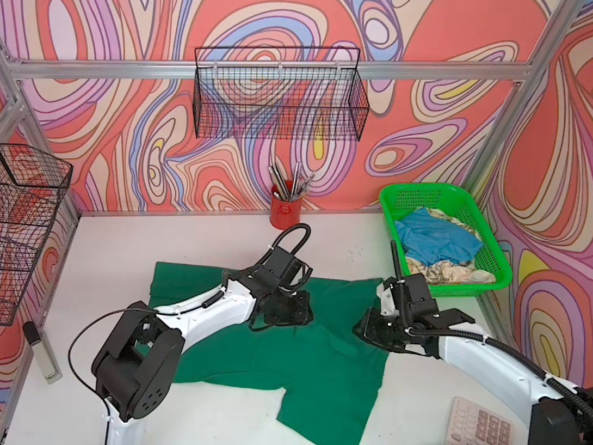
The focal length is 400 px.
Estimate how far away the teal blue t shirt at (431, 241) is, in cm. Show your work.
Actual span ≈ 22.2 cm
Edge pixels: (394, 221), (468, 261)
Apparent span = √((468 - 394)² + (261 - 221)²) = 84 px
Distance = focal length · actual span / apparent span = 400 · 22.2 / 84 = 105.7 cm
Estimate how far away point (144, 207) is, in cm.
127.1
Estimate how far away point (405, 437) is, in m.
0.824
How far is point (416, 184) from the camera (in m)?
1.209
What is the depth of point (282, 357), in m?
0.920
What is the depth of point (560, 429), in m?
0.424
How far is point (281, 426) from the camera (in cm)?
83.5
